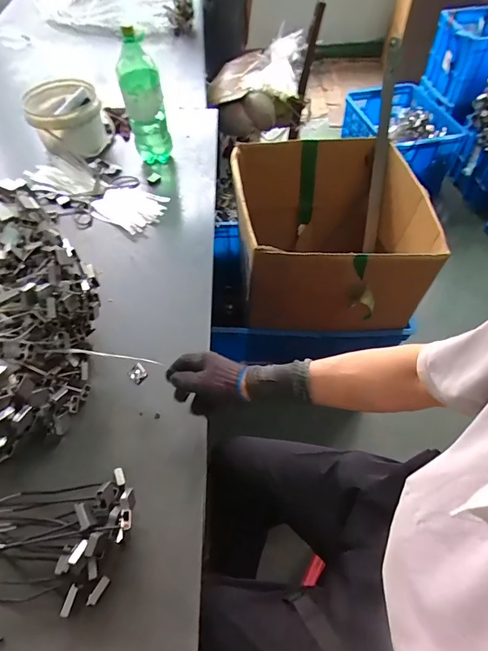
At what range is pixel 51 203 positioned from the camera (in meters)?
1.05

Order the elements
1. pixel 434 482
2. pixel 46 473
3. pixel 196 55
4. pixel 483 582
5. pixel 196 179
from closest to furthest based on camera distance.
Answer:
pixel 483 582
pixel 434 482
pixel 46 473
pixel 196 179
pixel 196 55

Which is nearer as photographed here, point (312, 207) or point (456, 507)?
point (456, 507)

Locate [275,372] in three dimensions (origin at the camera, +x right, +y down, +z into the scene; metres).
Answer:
(0.045, 0.066, 0.549)

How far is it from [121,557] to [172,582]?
0.262ft

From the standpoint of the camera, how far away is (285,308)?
1087 mm

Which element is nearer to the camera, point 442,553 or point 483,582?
point 483,582

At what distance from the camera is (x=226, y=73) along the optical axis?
2154 mm

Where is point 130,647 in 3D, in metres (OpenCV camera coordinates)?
(-0.149, 0.420, 0.508)

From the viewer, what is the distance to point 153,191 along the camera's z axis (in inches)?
42.88

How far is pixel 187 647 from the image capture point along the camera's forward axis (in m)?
0.51

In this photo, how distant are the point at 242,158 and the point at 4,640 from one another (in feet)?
3.81

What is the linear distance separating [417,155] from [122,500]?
2.28 metres

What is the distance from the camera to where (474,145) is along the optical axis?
224.4cm

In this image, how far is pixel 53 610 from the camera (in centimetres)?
52.0

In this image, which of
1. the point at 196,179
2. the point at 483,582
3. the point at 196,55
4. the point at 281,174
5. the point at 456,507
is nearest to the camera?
the point at 483,582

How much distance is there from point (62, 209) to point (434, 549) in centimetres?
107.8

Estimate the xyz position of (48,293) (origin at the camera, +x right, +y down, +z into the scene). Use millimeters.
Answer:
(-315, -52, 629)

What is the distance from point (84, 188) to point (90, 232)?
7.29 inches

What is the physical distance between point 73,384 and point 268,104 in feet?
4.99

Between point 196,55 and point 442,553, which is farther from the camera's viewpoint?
point 196,55

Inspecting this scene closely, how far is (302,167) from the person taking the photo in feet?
4.10

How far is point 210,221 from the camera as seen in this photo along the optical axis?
102.0 cm
